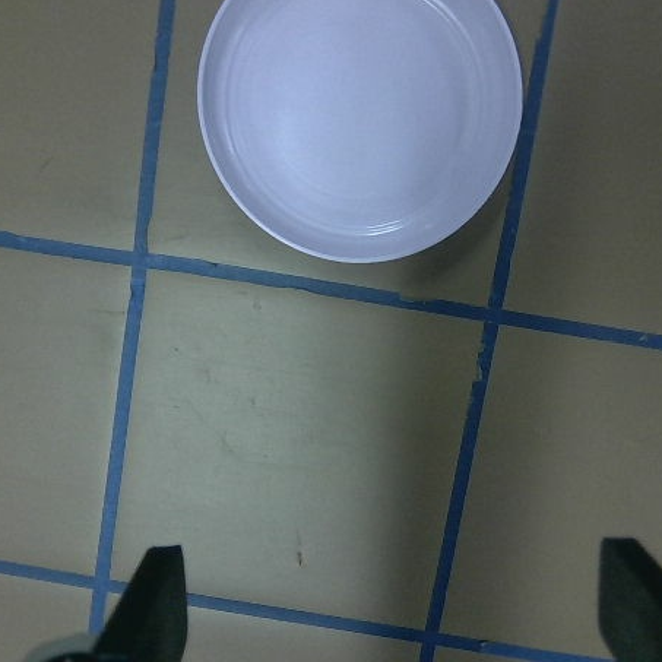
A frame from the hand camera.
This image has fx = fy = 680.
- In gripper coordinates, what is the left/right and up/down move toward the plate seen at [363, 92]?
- 0.2 in right / 6.7 in up
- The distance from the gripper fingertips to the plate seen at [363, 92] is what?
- 13.5 in
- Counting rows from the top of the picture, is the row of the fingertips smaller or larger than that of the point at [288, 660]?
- smaller
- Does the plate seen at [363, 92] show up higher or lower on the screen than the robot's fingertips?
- higher
